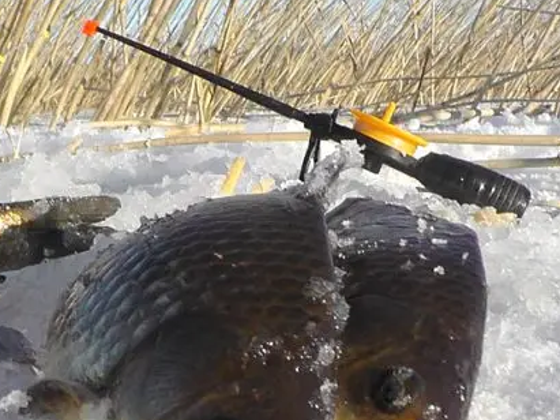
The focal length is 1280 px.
camera range to the fishing rod	632 millimetres
3D distance between the fishing rod at (368,139) and the surface at (447,302)	173 millimetres
the surface at (184,359) depth	444 millimetres
depth reading for the surface at (447,302)	475 millimetres
estimated depth of the black rubber grip	641 millimetres
depth of the surface at (37,405)	463 millimetres
